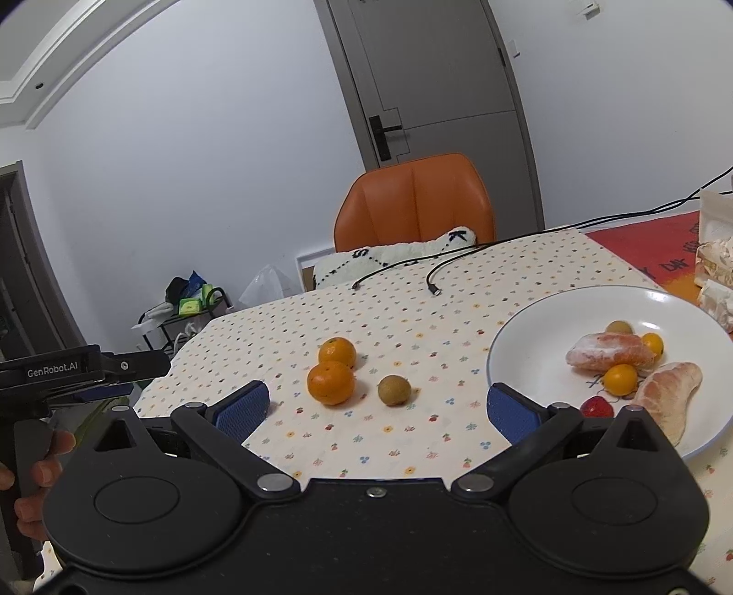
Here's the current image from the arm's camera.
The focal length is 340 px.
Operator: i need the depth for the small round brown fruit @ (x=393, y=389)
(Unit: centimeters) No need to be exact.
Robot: 28
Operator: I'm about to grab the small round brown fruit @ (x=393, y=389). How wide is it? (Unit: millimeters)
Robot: 28
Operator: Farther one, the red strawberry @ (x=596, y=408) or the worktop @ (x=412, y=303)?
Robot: worktop
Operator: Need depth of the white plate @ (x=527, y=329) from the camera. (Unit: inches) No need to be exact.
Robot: 11
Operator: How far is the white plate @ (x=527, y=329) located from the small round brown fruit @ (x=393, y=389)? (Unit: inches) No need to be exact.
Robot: 5
